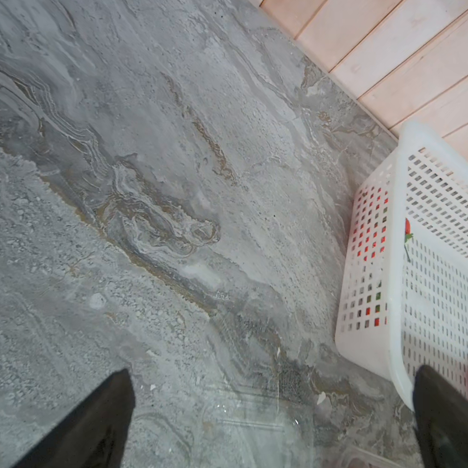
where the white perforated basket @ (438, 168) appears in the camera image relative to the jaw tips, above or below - Above.
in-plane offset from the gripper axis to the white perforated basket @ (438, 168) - 19.4 centimetres to the right, then 4.5 centimetres down.
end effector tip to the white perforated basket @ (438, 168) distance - 34.6 centimetres.
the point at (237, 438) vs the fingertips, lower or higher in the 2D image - Lower.
